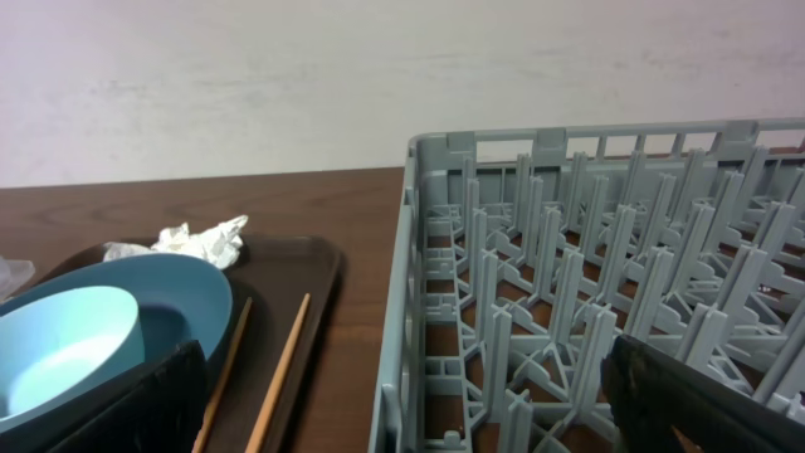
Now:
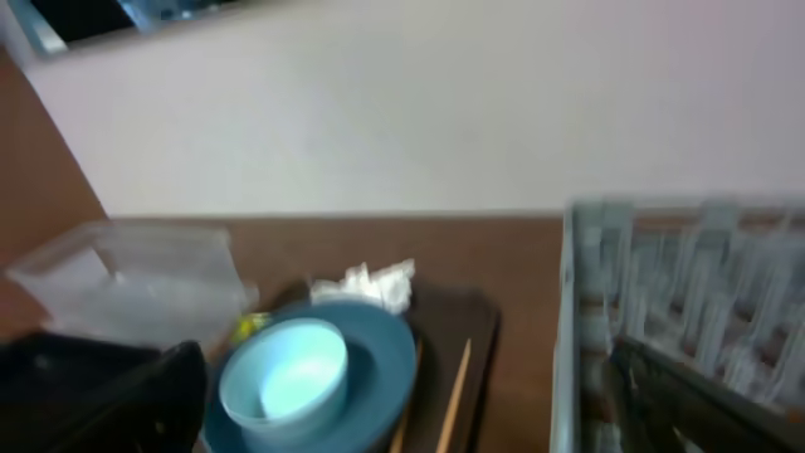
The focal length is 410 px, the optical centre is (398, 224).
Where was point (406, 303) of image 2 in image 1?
[235, 256]
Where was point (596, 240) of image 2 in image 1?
[442, 172]
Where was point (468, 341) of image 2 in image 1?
[307, 295]
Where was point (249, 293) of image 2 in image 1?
[21, 272]
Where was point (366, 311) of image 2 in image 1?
[174, 267]
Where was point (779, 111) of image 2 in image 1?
[592, 53]
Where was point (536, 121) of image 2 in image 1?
[379, 59]
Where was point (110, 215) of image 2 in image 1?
out of view
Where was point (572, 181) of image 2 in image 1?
[421, 127]
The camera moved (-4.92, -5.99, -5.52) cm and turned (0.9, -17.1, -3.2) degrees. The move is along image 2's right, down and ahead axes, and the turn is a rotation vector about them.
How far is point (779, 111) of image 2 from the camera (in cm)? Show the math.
In image 1: (592, 53)
Lens distortion: small
With the camera's turn undone = (592, 53) rotated by (-0.9, 17.1, 3.2) degrees = (783, 40)
Shift in y = 40 - 111 = -71 px
Pixels from centre = 40 - 224 = -184 px
Depth = (focal length * move down - pixels from centre * move ahead) / shift = (410 * (-5.99) - (-184) * (-5.52)) / (-71) = (-2455.9 - 1015.68) / (-71) = -3471.58 / (-71) = 48.9 cm
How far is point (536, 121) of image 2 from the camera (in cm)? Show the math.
In image 1: (379, 59)
Lens distortion: small
With the camera's turn undone = (379, 59) rotated by (-0.9, 17.1, 3.2) degrees = (513, 64)
Shift in y = 64 - 121 = -57 px
Pixels from centre = 64 - 224 = -160 px
Depth = (focal length * move down - pixels from centre * move ahead) / shift = (410 * (-5.99) - (-160) * (-5.52)) / (-57) = (-2455.9 - 883.2) / (-57) = -3339.1 / (-57) = 58.6 cm
